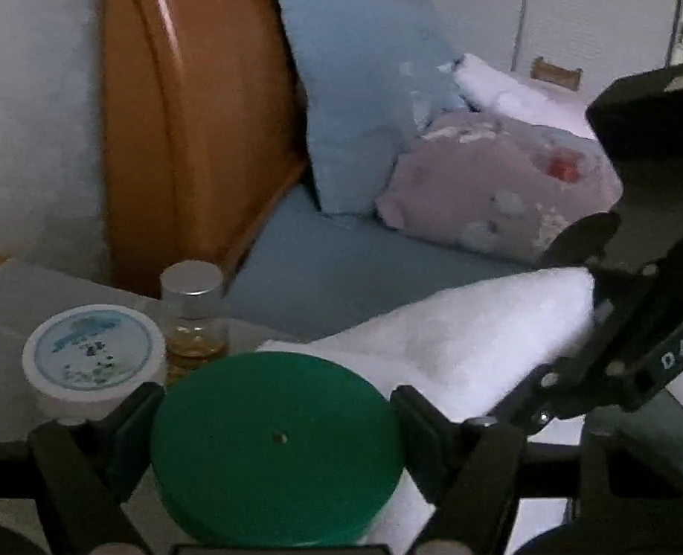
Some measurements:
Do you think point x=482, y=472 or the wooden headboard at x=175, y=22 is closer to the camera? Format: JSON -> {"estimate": "point x=482, y=472"}
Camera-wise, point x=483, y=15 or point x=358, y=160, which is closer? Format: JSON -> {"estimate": "point x=358, y=160"}
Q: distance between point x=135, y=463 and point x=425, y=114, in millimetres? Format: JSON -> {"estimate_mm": 1070}
